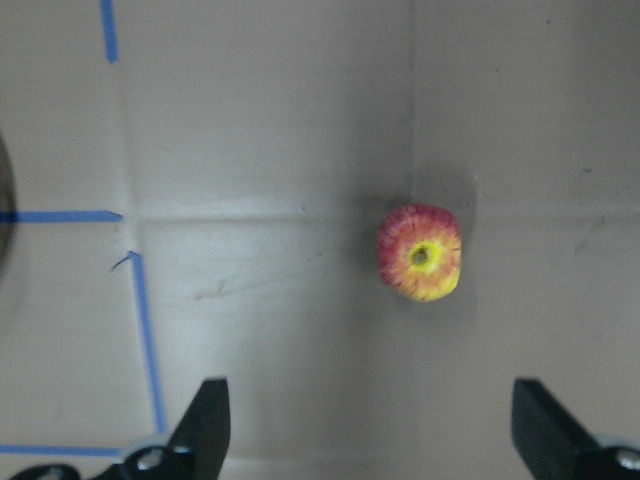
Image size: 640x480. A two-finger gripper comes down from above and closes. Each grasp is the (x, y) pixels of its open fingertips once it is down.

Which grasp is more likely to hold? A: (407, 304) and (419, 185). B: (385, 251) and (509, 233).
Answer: A

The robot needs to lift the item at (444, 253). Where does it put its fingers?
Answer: [[361, 246], [466, 247]]

